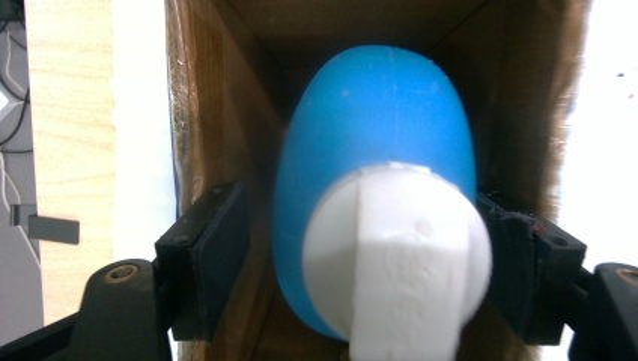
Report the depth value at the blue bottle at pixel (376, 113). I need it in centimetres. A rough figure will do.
7
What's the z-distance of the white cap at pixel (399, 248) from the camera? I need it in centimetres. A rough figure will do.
5
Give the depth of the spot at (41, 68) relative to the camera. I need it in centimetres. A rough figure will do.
27
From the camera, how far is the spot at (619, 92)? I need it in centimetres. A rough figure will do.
23
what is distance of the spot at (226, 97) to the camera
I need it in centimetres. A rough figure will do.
11
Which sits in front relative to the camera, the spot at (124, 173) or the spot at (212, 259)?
spot at (212, 259)
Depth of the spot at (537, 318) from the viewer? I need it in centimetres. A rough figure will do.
7
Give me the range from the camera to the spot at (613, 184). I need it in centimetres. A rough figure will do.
24
